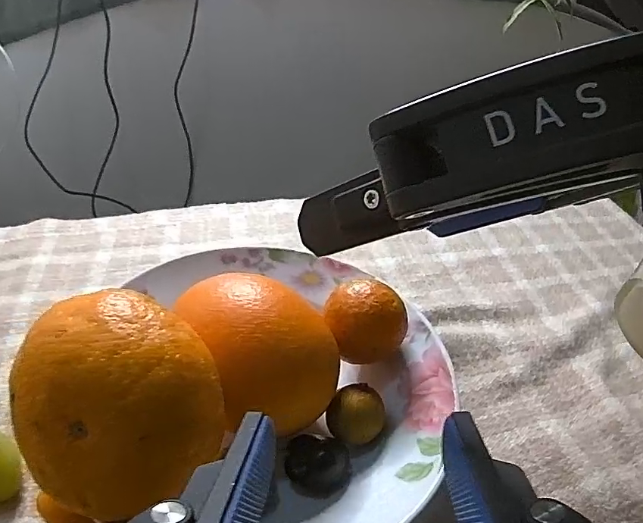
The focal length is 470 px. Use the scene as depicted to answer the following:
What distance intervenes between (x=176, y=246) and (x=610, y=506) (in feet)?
1.01

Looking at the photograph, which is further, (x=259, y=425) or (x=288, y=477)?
(x=288, y=477)

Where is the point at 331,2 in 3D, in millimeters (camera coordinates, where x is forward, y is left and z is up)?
(528, -7, 330)

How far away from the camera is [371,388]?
0.637 feet

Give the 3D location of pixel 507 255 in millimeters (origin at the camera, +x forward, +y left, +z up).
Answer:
(338, -142, 7)

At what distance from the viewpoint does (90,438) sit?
4.26 inches

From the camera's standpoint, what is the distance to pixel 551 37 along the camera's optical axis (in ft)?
2.00

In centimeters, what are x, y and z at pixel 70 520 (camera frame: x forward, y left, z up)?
(14.4, 10.2, -9.8)

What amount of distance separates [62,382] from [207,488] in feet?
0.18

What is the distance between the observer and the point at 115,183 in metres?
0.58

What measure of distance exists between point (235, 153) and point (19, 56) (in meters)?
0.33

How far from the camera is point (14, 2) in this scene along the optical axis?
412mm

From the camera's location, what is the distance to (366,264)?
314mm

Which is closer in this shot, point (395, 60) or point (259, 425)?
point (259, 425)

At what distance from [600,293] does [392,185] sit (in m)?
0.30

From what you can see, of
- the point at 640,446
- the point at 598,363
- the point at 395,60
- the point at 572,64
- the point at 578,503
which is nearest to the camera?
the point at 572,64

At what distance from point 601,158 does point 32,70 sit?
607mm

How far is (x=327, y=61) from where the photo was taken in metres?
0.57

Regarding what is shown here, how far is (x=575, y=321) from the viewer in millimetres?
281

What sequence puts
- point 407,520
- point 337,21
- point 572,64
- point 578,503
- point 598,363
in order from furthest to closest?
point 337,21
point 598,363
point 578,503
point 407,520
point 572,64

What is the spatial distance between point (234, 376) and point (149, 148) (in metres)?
0.50

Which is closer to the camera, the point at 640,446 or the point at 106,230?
the point at 640,446

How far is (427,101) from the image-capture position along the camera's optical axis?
0.252ft
